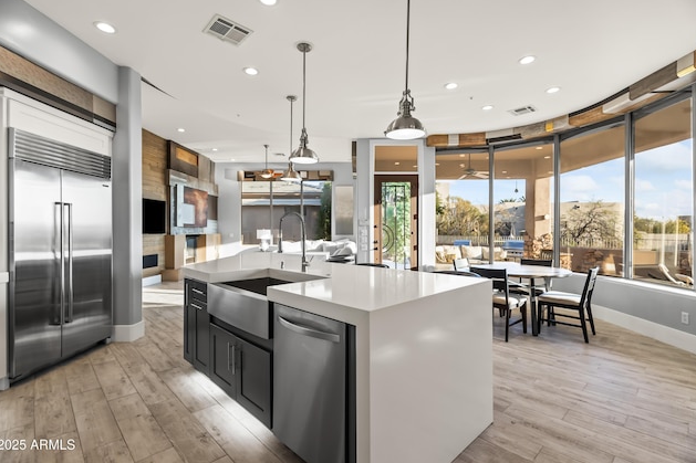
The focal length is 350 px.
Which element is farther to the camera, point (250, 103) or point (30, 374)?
point (250, 103)

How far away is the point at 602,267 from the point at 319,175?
24.4ft

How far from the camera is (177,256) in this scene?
8.07 m

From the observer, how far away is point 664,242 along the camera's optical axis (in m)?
4.15

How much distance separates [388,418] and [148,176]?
7459mm

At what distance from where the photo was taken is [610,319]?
468 centimetres

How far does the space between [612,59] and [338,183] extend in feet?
25.3

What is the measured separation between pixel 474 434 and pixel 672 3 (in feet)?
11.0

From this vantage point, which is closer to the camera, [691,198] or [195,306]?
[195,306]

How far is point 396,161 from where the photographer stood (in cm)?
670

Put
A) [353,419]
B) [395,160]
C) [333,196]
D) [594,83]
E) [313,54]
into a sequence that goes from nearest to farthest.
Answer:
1. [353,419]
2. [313,54]
3. [594,83]
4. [395,160]
5. [333,196]

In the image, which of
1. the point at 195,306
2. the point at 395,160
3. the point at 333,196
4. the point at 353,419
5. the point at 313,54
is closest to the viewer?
the point at 353,419

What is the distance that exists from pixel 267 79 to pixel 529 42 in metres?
2.67

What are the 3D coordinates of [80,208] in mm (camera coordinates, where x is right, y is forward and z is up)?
(-2465, 3203, 214)

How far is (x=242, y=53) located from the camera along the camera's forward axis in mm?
3320

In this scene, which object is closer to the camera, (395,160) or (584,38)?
(584,38)

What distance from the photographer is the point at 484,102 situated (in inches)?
183

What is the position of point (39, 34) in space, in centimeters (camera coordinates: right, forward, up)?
(-248, 279, 158)

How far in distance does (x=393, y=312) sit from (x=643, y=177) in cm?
480

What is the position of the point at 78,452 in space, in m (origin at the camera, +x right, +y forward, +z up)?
(-1.50, 1.93, -1.23)

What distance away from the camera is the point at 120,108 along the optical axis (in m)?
3.73

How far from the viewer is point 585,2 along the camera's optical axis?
2525 mm

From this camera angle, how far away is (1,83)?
2540 mm
